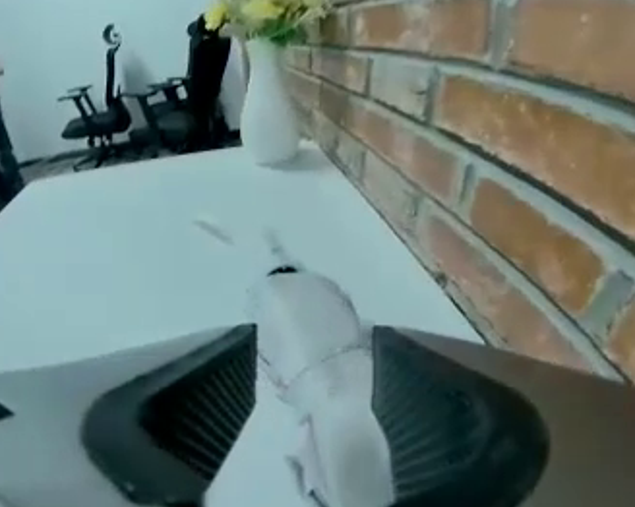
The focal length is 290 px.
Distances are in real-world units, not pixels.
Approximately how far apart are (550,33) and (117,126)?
7.775 feet

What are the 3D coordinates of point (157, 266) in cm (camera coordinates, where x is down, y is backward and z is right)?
(1.8, -27.9, -15.9)

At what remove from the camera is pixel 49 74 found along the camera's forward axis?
5.671ft

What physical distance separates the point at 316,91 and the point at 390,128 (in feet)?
0.85

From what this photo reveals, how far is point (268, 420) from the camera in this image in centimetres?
18.0

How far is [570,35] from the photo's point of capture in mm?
88

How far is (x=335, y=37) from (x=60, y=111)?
3065 mm

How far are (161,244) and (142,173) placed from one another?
21.8 cm

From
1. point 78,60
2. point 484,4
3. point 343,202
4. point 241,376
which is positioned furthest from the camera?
point 78,60

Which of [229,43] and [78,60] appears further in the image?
[78,60]

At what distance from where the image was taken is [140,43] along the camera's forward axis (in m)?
1.82

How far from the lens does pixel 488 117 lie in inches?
6.20

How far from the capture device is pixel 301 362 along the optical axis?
16.5 cm

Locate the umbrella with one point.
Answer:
[324, 434]

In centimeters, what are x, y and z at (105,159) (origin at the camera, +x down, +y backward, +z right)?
(-68.0, -198.9, -174.2)

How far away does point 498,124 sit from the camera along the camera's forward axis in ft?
0.50

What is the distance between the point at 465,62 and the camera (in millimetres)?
157

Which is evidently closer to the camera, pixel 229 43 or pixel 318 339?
pixel 318 339
